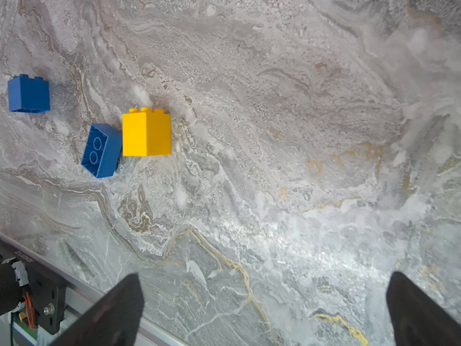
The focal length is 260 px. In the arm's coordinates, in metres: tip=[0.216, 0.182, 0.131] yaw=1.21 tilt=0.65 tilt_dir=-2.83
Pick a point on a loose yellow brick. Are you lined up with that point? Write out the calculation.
Loose yellow brick: pixel (146, 132)
Where the gripper would land if lowered vertically: (326, 212)
Error right in the picture ≈ -0.157 m
Error up in the picture ≈ 0.060 m
Picture right, in the arm's axes = (cos(yaw), sin(yaw)) = (cos(1.21), sin(1.21)) = (0.353, 0.936)
Picture up, in the arm's axes = (-sin(yaw), cos(yaw)) = (-0.936, 0.353)
Move = error right × picture right + error up × picture up = -0.157 × (0.353, 0.936) + 0.060 × (-0.936, 0.353) = (-0.112, -0.126) m
New position = tip + move = (0.216, 0.182) + (-0.112, -0.126) = (0.104, 0.056) m
Distance to move = √((-0.112)² + (-0.126)²) = 0.169 m
Lined up (within 0.02 m)? 0.169 ≥ 0.02, so no
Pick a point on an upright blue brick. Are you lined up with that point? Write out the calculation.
Upright blue brick: pixel (28, 93)
Where the gripper would land if lowered vertically: (326, 212)
Error right in the picture ≈ -0.377 m
Error up in the picture ≈ 0.114 m
Picture right, in the arm's axes = (cos(yaw), sin(yaw)) = (cos(1.21), sin(1.21)) = (0.353, 0.936)
Picture up, in the arm's axes = (-sin(yaw), cos(yaw)) = (-0.936, 0.353)
Move = error right × picture right + error up × picture up = -0.377 × (0.353, 0.936) + 0.114 × (-0.936, 0.353) = (-0.240, -0.313) m
New position = tip + move = (0.216, 0.182) + (-0.240, -0.313) = (-0.024, -0.131) m
Distance to move = √((-0.240)² + (-0.313)²) = 0.394 m
Lined up (within 0.02 m)? 0.394 ≥ 0.02, so no
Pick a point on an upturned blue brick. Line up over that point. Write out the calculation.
Upturned blue brick: pixel (101, 150)
Where the gripper would land if lowered vertically: (326, 212)
Error right in the picture ≈ -0.241 m
Error up in the picture ≈ 0.045 m
Picture right, in the arm's axes = (cos(yaw), sin(yaw)) = (cos(1.21), sin(1.21)) = (0.353, 0.936)
Picture up, in the arm's axes = (-sin(yaw), cos(yaw)) = (-0.936, 0.353)
Move = error right × picture right + error up × picture up = -0.241 × (0.353, 0.936) + 0.045 × (-0.936, 0.353) = (-0.127, -0.210) m
New position = tip + move = (0.216, 0.182) + (-0.127, -0.210) = (0.089, -0.028) m
Distance to move = √((-0.127)² + (-0.210)²) = 0.245 m
Lined up before moving (within 0.02 m)? 0.245 ≥ 0.02, so no
